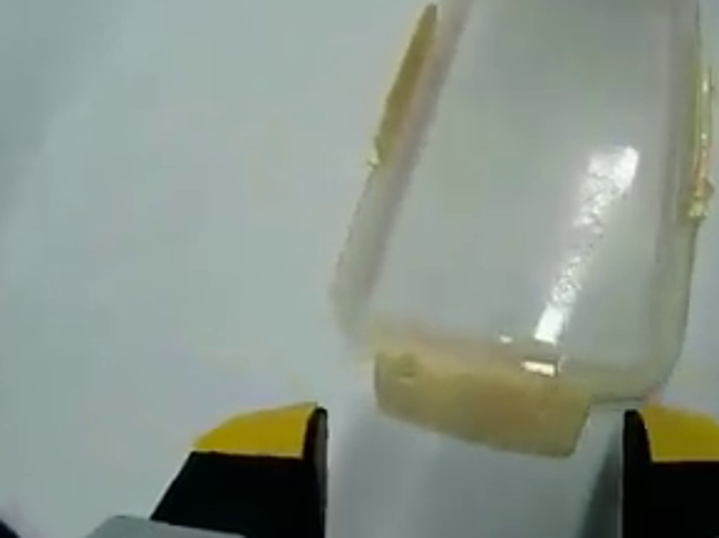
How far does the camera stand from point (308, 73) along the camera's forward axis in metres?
0.220

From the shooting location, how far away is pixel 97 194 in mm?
241

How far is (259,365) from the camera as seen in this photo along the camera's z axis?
0.183 metres

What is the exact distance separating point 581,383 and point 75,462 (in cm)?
20.6

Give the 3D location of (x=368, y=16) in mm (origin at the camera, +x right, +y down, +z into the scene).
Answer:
(1, -115, 222)

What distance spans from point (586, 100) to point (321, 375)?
13.7 cm

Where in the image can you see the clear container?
(536, 164)

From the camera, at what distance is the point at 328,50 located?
0.727 ft

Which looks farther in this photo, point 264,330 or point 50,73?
point 50,73

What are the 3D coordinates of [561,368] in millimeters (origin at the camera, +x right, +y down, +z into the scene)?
(59, 31, 148)

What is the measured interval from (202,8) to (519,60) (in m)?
0.188

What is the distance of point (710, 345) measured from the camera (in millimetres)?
134

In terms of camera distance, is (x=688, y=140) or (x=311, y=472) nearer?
(x=311, y=472)

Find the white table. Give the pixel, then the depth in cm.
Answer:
(137, 127), 24.7 cm

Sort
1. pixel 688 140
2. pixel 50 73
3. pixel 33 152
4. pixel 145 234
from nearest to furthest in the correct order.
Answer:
pixel 688 140, pixel 145 234, pixel 33 152, pixel 50 73

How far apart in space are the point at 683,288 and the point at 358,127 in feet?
0.438

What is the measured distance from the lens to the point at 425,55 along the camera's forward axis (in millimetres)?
202

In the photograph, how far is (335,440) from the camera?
6.52 inches

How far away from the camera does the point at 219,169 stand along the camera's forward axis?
218 millimetres
